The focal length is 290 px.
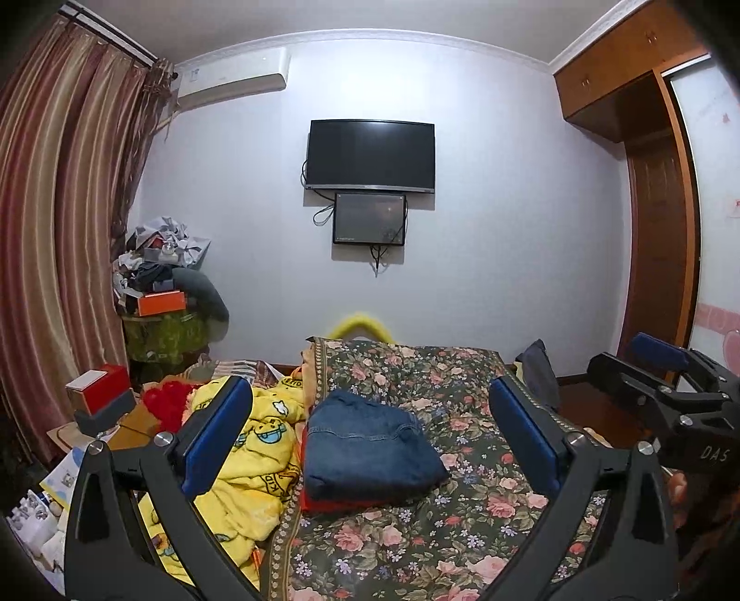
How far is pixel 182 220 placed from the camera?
1569 mm

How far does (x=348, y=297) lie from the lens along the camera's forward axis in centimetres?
166.6

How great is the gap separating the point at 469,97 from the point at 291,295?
1745 millimetres

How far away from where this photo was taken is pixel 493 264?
1633 millimetres

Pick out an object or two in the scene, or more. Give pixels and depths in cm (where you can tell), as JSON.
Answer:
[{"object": "cluttered table", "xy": [162, 296], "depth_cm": 116.0}, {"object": "wooden wardrobe", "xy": [656, 231]}, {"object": "red-orange folded garment", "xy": [324, 504], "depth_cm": 37.3}, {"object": "floral bedspread", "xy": [462, 507], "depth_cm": 33.7}, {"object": "crumpled yellow cartoon blanket", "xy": [250, 463], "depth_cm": 43.2}]

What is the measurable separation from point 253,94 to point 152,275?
1331mm

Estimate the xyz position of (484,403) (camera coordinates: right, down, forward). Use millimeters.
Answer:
(320, 293, 712)

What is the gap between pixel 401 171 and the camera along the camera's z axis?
1.470 m

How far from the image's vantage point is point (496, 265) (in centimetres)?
163.5

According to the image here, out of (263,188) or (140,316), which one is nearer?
(140,316)

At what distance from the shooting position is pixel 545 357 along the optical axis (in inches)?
61.68

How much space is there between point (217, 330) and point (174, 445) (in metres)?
1.874

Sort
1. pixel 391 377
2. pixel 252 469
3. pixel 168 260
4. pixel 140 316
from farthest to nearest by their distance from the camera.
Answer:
pixel 168 260 > pixel 140 316 > pixel 391 377 > pixel 252 469

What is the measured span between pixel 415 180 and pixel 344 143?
45.5 centimetres

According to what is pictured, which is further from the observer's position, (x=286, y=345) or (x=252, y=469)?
(x=286, y=345)

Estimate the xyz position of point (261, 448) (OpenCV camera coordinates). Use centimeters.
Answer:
(-20.9, 28.9, 46.8)

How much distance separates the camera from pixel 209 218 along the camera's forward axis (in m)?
1.574

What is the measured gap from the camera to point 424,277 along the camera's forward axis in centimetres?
164.7
